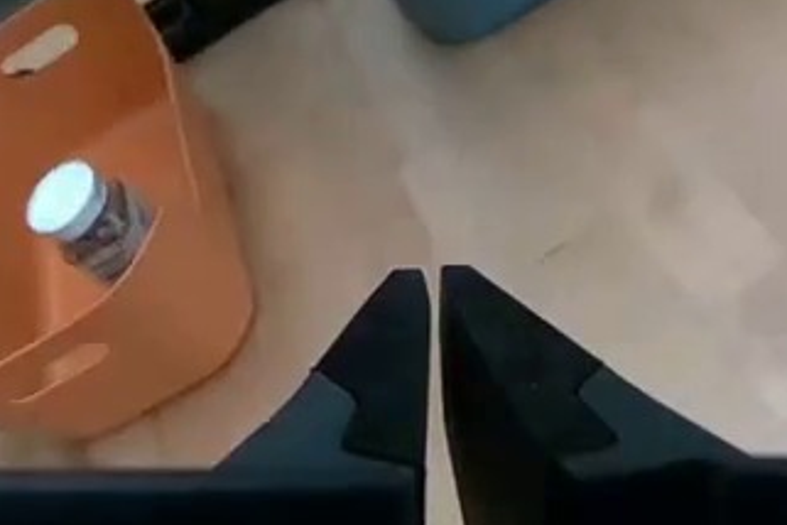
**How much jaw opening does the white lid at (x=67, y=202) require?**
It's about 44 millimetres across.

